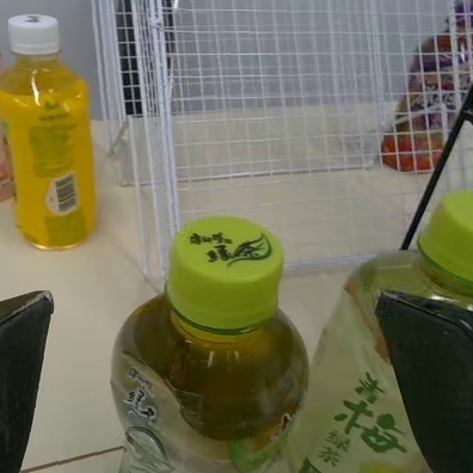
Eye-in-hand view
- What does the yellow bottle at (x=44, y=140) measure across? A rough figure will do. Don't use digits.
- Six centimetres
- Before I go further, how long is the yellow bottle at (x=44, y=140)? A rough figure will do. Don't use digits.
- Sixteen centimetres
